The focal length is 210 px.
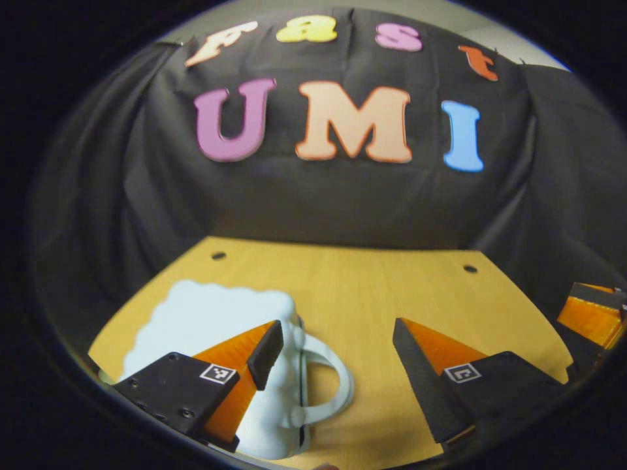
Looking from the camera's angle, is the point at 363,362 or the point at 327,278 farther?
the point at 327,278

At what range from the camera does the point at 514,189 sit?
507 mm

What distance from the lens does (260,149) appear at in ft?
1.80

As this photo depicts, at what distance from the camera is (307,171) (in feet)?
1.88

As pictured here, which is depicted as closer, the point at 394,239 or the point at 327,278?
the point at 327,278

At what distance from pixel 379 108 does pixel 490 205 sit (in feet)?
1.84

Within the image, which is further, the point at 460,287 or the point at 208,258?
the point at 208,258

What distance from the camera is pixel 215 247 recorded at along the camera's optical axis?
2.241 ft

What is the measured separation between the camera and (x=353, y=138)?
0.52 m

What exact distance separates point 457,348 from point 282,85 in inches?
27.73

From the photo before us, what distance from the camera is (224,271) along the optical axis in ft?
1.80

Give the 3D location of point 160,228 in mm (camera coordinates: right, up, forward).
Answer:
(-625, 32, 679)

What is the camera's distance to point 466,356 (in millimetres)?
69

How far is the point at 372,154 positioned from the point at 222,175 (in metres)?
0.46

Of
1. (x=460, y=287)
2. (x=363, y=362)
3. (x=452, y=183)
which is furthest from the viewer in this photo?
(x=452, y=183)

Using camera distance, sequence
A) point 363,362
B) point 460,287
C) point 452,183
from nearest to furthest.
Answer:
point 363,362 → point 460,287 → point 452,183

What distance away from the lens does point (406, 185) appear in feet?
1.87

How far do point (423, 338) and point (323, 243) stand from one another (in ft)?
1.90

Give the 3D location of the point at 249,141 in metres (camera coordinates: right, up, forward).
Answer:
(-0.196, 0.308, 0.536)

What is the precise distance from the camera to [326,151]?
544mm

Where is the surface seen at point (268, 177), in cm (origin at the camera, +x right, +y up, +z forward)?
(-13.7, 19.2, 58.6)

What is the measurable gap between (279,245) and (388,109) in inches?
23.62

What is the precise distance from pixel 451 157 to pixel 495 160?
0.738ft
